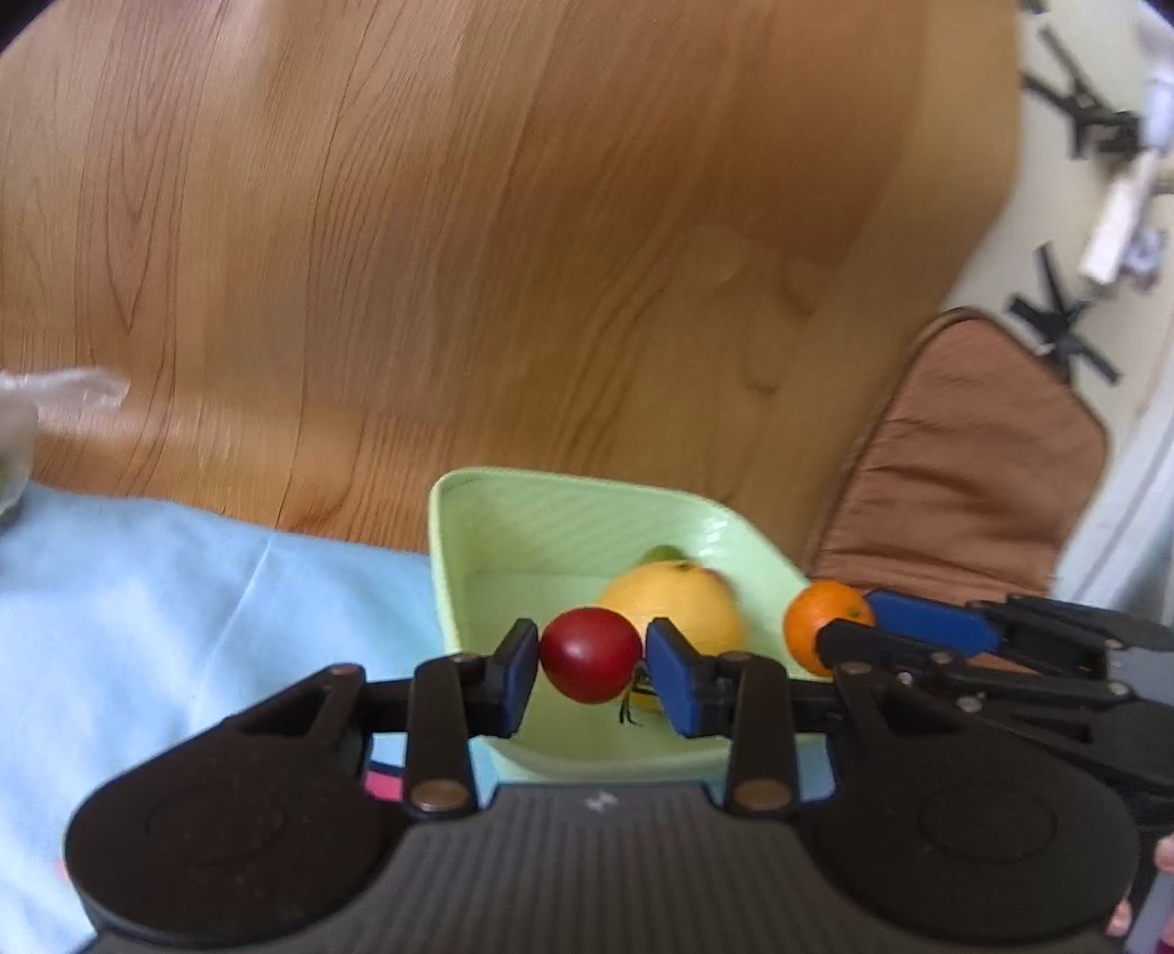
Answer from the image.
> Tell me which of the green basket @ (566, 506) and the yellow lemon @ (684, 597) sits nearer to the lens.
The yellow lemon is closer to the camera.
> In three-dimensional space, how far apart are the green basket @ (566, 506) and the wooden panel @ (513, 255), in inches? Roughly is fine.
I get 5 inches.
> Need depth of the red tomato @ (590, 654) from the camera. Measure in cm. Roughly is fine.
The camera is 14 centimetres from the red tomato @ (590, 654).
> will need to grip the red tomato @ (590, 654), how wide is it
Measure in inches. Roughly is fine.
Something like 1 inch.
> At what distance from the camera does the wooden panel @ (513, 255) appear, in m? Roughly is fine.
The wooden panel @ (513, 255) sits about 0.24 metres away.
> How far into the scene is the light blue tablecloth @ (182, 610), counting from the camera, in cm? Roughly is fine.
Depth: 18 centimetres.
